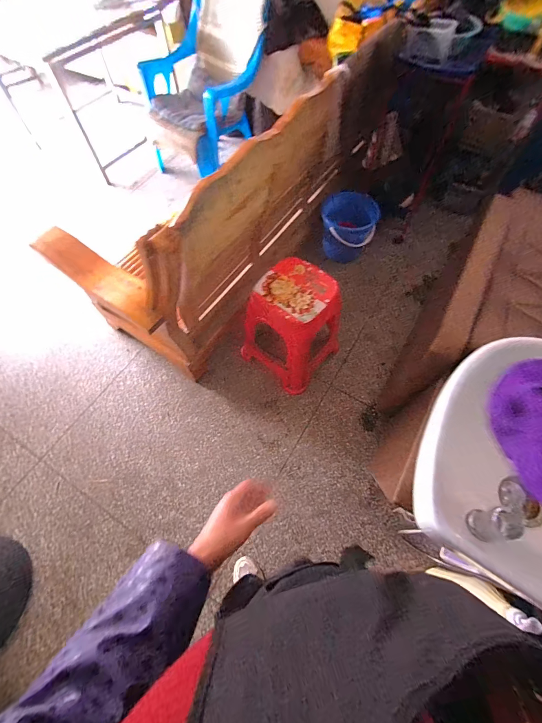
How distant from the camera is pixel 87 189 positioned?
6.883ft

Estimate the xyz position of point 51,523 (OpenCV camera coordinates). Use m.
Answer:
(-0.837, 0.620, 1.211)

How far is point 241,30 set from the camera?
6.100ft

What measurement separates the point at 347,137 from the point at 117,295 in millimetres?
1374

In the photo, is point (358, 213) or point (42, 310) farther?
point (42, 310)

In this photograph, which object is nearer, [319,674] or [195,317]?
[319,674]

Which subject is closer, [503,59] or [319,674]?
[319,674]

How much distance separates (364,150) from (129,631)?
196.7 centimetres

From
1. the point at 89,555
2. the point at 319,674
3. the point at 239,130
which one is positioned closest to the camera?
the point at 319,674

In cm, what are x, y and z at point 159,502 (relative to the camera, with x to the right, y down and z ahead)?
(-43.9, 55.8, 125.3)

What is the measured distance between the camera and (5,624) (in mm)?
1096

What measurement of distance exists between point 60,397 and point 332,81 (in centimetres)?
162.9

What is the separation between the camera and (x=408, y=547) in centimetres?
116.0

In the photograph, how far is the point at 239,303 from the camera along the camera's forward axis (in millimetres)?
1466

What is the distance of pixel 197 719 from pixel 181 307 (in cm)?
114.2

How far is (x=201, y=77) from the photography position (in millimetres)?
2016

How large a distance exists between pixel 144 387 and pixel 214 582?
0.841 meters

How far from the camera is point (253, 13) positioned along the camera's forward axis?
176.7cm

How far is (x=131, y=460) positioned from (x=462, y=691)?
1.358 meters

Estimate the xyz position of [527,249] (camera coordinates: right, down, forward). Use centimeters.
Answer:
(93.5, -40.9, 115.5)

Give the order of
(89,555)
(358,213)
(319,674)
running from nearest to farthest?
(319,674), (89,555), (358,213)

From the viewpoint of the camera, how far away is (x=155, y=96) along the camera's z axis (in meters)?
2.002

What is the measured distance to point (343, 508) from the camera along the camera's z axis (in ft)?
4.075
